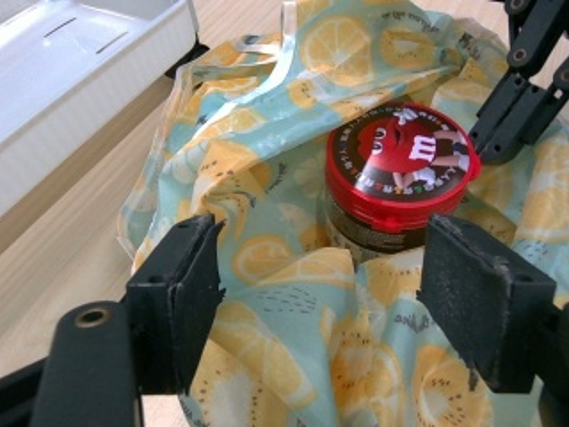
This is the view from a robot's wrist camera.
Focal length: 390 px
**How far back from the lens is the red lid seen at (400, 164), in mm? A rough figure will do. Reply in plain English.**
That's 165 mm.

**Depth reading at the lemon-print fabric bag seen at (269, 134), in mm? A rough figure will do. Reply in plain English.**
178 mm.

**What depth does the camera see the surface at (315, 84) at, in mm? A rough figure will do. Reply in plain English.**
Close to 210 mm.

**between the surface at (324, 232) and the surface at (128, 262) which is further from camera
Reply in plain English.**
The farther one is the surface at (128, 262).

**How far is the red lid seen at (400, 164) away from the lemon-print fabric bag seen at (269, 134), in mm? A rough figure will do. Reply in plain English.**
About 60 mm.

